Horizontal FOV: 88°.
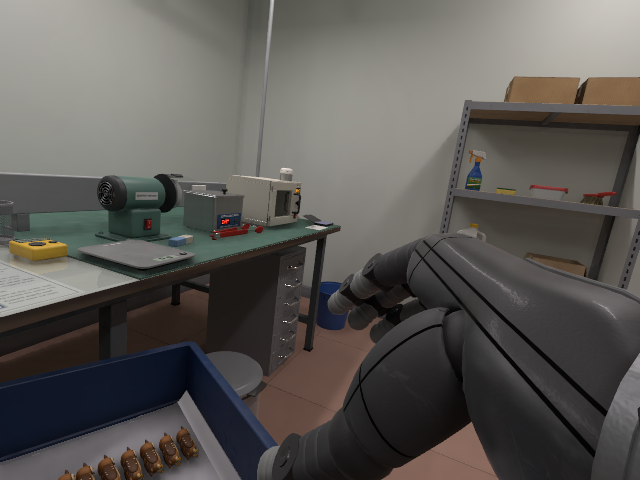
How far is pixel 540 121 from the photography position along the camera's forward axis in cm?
199.3

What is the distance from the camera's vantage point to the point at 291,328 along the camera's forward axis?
1797mm

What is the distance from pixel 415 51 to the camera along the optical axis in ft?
7.282

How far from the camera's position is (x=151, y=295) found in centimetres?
228.6

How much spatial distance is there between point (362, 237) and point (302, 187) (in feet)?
2.076

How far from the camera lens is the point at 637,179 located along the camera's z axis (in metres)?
1.857

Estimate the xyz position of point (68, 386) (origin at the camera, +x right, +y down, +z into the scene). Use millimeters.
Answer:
(-460, 268, 607)

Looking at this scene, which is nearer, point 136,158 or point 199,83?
point 136,158

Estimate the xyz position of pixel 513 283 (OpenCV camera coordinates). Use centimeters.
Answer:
(3.9, 0.9, 6.7)

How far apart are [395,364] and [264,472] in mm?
71

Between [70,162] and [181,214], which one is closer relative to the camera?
[181,214]

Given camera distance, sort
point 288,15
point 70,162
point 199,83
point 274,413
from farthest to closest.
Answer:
point 288,15 > point 199,83 > point 70,162 > point 274,413

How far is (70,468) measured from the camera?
1.846ft

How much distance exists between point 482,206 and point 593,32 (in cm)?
109.6

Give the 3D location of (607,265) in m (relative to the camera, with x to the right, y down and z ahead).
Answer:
(1.699, 0.151, 1.959)

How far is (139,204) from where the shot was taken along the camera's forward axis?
0.962 m

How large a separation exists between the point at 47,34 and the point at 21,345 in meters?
1.466

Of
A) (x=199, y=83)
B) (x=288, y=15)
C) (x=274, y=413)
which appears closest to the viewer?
(x=274, y=413)

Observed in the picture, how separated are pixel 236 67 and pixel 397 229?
71.50 inches

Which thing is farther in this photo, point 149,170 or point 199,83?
point 199,83

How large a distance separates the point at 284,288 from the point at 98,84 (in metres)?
1.444

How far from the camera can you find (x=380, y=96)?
234.5 centimetres

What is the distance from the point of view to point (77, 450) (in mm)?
598
